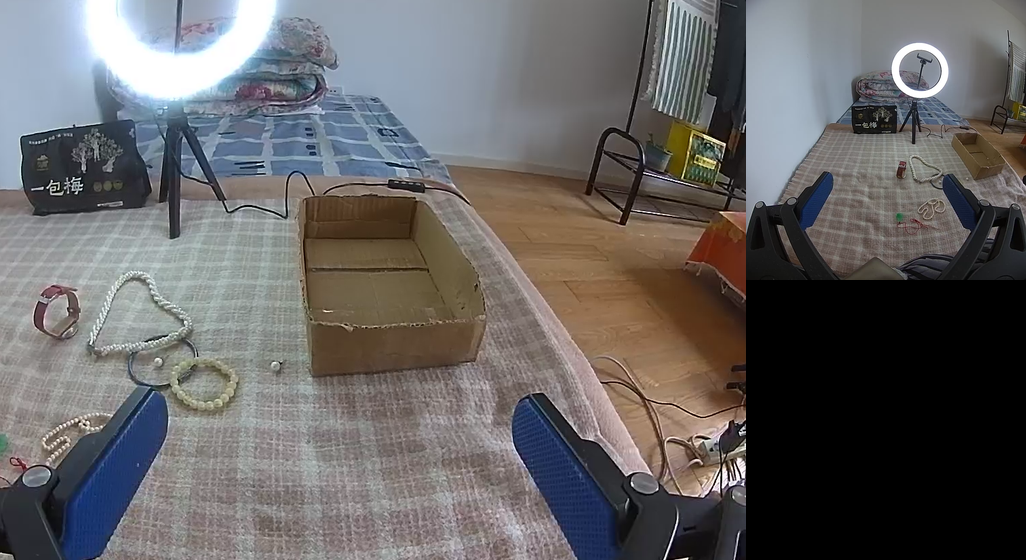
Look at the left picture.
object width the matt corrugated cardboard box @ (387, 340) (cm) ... 19.7
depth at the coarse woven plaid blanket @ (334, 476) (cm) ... 29.1
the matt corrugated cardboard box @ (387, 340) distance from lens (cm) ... 35.0
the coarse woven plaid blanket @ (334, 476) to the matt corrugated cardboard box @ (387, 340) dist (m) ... 0.123
